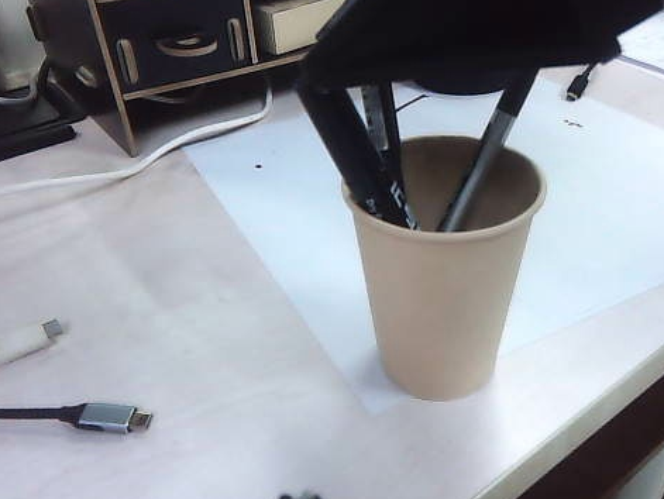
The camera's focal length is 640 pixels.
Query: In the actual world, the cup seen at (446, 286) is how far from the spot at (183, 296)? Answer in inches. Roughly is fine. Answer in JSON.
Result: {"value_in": 7}
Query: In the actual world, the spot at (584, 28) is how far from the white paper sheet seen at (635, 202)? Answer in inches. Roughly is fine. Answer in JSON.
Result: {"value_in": 11}
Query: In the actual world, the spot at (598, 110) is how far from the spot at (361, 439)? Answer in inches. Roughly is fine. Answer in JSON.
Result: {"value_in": 14}
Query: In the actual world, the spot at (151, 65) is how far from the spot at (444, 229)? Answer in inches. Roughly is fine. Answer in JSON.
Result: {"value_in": 11}
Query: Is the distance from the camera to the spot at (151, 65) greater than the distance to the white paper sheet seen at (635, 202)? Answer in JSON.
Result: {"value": true}
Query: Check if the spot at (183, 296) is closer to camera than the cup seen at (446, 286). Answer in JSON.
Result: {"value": false}
